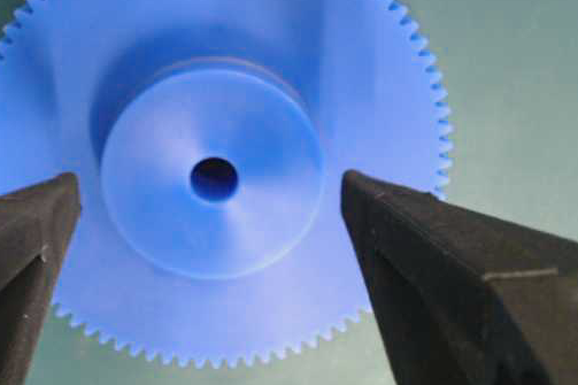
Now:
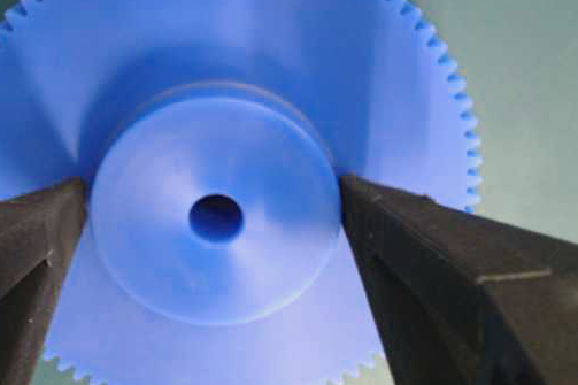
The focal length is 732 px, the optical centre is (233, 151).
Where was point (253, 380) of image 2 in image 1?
[249, 335]
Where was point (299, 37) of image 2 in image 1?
[286, 16]
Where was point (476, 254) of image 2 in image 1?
on the gripper
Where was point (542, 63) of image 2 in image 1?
[505, 42]
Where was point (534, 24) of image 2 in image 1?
[496, 6]
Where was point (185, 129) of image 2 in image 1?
[186, 97]
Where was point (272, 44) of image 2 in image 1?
[263, 22]
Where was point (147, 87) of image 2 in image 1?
[152, 62]
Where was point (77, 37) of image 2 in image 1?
[90, 17]
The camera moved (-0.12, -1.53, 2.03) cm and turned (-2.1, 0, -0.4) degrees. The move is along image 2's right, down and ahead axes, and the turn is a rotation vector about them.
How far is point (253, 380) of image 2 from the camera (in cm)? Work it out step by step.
Match in image 1: (249, 335)
Lens distortion: small
Without the rotation = (249, 335) rotated by (2.1, 0, 0.4) degrees = (248, 307)
Shift in y = 307 - 380 = -73 px
Pixels from centre = 307 - 151 = 156 px
Depth = (focal length · move down - pixels from centre · move ahead) / shift = (732 · (-1.53) - 156 · 2.03) / (-73) = (-1119.96 - 316.68) / (-73) = -1436.64 / (-73) = 19.7 cm
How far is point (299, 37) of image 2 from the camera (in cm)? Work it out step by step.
Match in image 1: (286, 16)
Lens distortion: small
Without the rotation = (286, 16) rotated by (2.1, 0, 0.4) degrees = (287, -12)
Shift in y = -12 - 37 = -49 px
Pixels from centre = -12 - 151 = -163 px
Depth = (focal length · move down - pixels from centre · move ahead) / shift = (732 · (-1.53) - (-163) · 2.03) / (-49) = (-1119.96 - (-330.89)) / (-49) = -789.07 / (-49) = 16.1 cm
